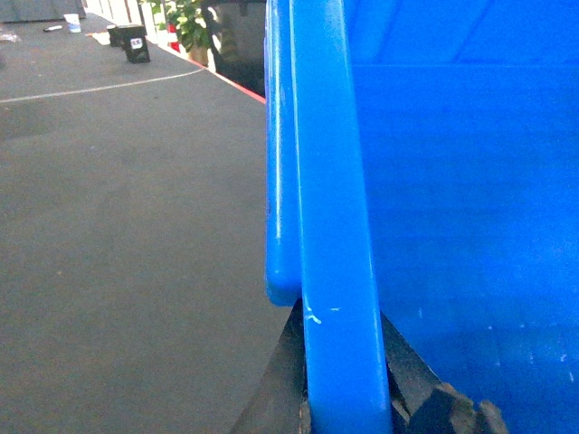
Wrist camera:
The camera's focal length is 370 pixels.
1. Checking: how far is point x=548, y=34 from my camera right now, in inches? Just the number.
11
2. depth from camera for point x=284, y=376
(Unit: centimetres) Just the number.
7
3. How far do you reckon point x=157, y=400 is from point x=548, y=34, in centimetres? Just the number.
48
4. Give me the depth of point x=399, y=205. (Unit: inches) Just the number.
10
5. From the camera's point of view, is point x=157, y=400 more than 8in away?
yes
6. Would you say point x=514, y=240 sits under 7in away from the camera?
no
